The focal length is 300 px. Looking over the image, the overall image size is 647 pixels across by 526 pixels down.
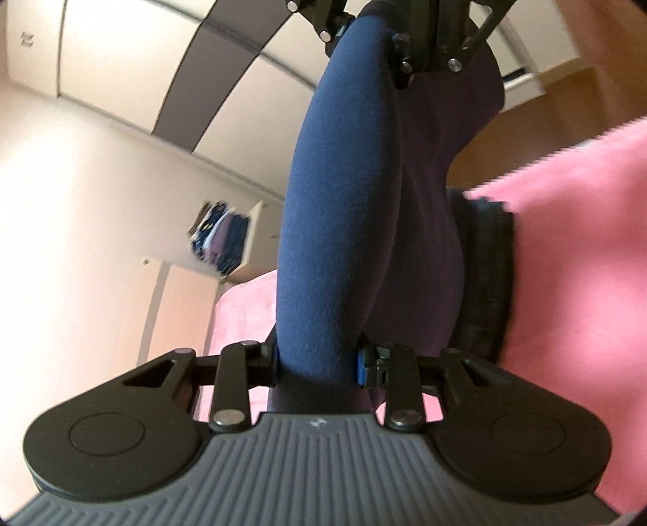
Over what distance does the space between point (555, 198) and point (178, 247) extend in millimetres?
1461

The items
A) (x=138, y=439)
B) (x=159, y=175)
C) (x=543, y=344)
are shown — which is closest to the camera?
(x=138, y=439)

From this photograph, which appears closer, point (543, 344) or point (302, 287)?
point (302, 287)

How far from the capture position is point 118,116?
1.242m

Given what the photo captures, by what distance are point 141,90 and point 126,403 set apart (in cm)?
160.0

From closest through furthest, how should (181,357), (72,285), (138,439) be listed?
(138,439) → (181,357) → (72,285)

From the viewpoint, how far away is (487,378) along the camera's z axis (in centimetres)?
7.6

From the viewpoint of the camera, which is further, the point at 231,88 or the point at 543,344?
the point at 231,88

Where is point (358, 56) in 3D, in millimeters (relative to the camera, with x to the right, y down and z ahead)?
(18, -96, 118)

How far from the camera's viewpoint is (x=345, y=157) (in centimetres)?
11.4

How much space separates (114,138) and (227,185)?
719mm

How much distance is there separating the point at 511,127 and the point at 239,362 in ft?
4.399

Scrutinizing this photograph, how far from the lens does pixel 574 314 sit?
1.105 ft

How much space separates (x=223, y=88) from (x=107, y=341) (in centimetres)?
121.3

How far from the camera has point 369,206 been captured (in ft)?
0.369

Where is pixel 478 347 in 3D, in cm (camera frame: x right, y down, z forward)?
(25.7, 14.1, 42.7)

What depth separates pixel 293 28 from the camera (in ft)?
2.846

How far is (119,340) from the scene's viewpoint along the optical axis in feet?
3.487

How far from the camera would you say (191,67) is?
102.2cm

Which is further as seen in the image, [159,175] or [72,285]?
[159,175]

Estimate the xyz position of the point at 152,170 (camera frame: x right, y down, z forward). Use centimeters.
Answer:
(-87.6, -46.8, 134.8)

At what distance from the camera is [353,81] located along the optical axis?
4.58 inches

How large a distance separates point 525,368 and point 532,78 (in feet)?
3.815
